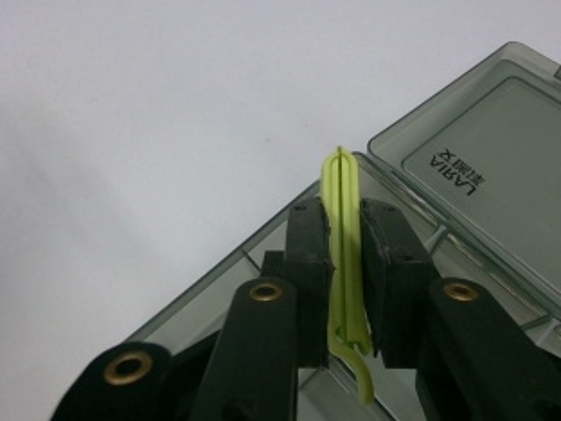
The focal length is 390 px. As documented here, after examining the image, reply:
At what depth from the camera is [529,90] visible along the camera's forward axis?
208 millimetres

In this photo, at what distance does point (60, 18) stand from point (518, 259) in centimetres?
33.1

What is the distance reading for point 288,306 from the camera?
64 millimetres

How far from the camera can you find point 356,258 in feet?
0.290

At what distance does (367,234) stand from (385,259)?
13 millimetres

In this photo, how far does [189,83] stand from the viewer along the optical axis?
247mm

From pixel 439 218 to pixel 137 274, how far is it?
142 millimetres

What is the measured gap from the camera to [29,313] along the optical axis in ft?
0.635

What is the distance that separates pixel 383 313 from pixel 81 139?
0.222 m

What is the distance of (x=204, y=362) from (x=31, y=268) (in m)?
0.177

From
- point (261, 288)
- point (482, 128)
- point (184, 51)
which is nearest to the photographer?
point (261, 288)

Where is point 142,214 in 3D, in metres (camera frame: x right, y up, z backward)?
(-0.071, -0.002, -0.210)

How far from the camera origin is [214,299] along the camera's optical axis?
177mm

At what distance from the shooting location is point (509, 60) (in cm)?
21.3

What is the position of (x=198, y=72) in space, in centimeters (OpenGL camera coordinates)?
(-5.1, 8.7, -25.1)

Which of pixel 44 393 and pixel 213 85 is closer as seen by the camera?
pixel 44 393

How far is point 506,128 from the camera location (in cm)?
19.9

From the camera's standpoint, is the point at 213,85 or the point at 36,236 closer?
the point at 36,236

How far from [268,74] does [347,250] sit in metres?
0.182

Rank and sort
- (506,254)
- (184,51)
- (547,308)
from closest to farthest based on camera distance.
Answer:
1. (547,308)
2. (506,254)
3. (184,51)

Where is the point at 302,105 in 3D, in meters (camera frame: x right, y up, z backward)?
(0.014, 0.062, -0.230)

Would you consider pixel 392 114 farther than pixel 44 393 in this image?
Yes

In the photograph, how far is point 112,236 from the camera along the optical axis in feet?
0.678
